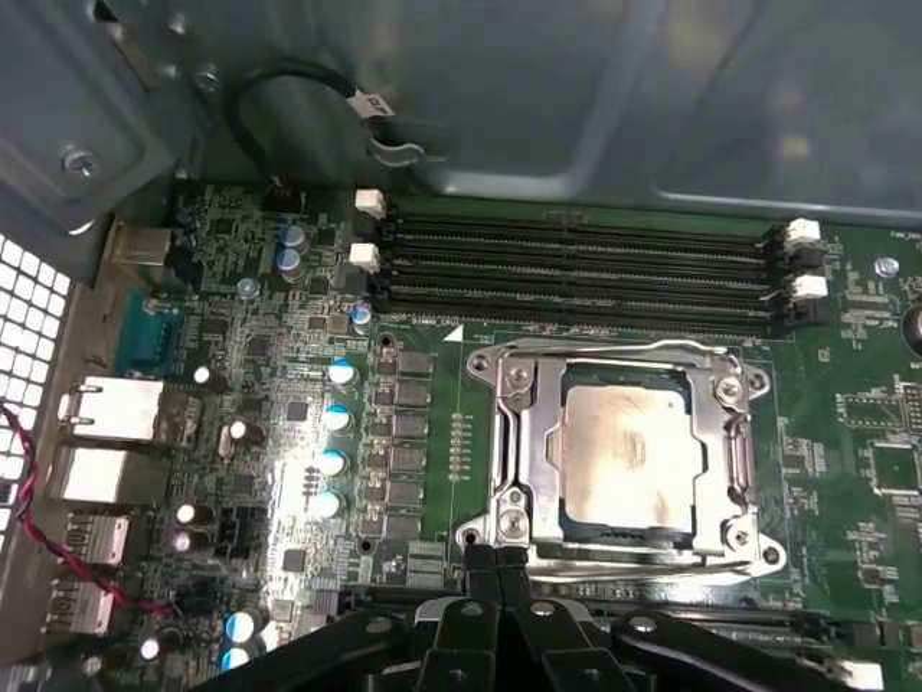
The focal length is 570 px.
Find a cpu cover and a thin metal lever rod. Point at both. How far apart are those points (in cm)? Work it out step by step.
Cpu cover: at (526, 434), depth ~ 18.1 cm
Thin metal lever rod: at (649, 570), depth ~ 17.4 cm
Offset in the image plane ~ 5.5 cm
Depth offset = 18.1 - 17.4 = 0.7 cm
Total distance = sqrt(offset in the image plane**2 + depth offset**2) = sqrt(5.5**2 + 0.7**2) = 5.5 cm
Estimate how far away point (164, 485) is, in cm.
17.6
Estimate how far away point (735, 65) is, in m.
0.146
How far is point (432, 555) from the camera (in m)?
0.175
